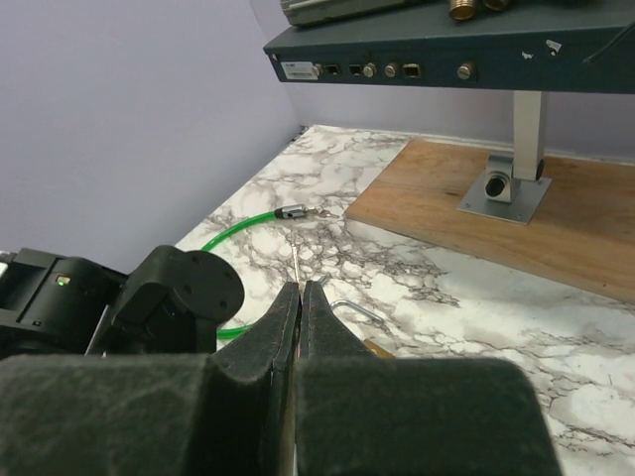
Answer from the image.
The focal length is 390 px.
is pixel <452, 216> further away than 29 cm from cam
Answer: Yep
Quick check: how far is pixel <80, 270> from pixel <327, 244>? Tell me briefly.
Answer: The distance from pixel <80, 270> to pixel <327, 244> is 39.9 cm.
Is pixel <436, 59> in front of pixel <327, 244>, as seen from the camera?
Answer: Yep
